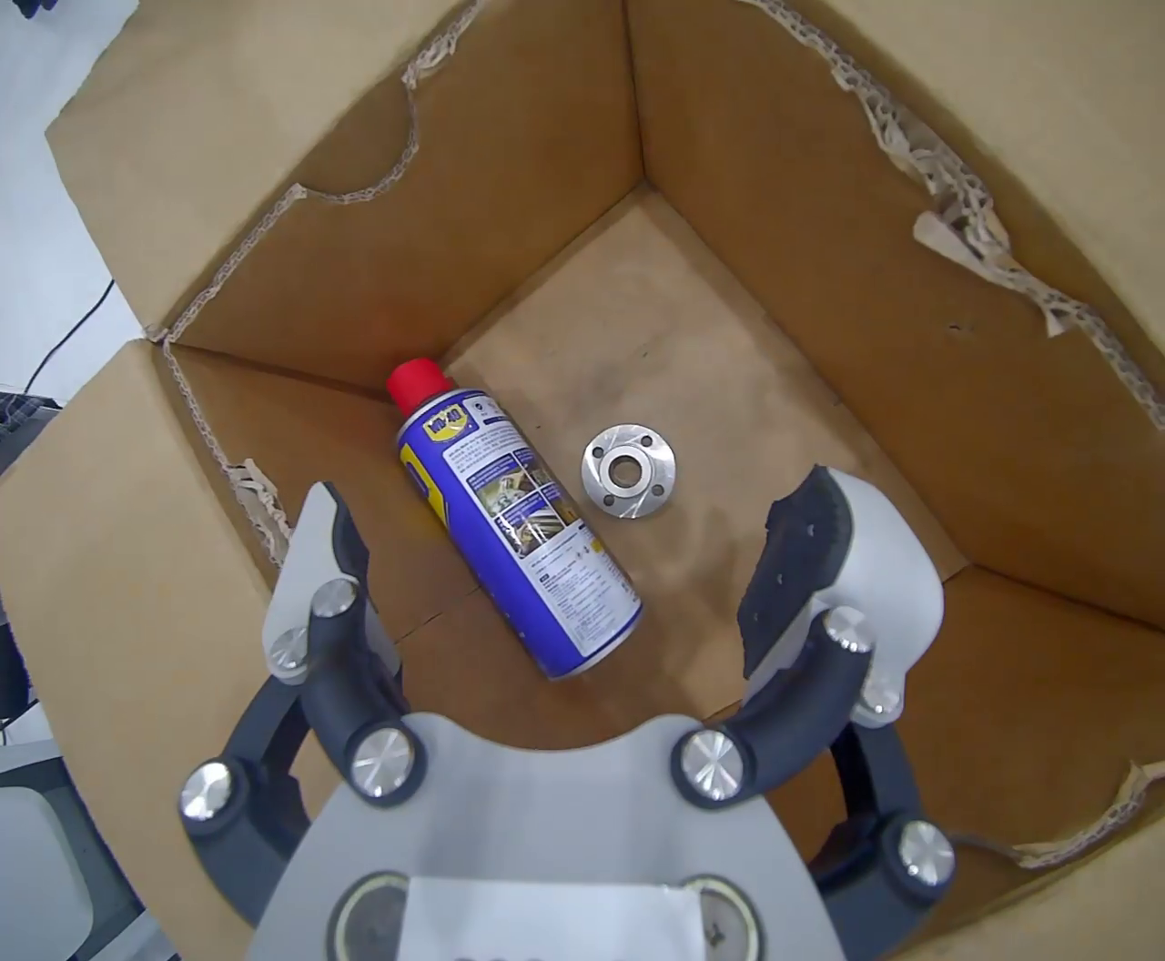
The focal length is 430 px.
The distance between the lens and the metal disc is 26 centimeters.
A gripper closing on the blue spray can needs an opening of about 6 centimeters.
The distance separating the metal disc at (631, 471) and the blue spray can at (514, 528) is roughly 8 centimeters.
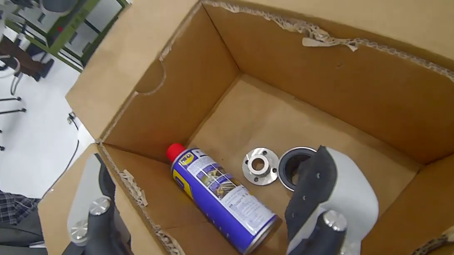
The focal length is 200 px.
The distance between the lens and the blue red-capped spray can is 25 centimeters.
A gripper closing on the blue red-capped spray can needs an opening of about 6 centimeters.
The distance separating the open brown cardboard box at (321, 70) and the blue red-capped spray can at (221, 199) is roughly 19 centimeters.
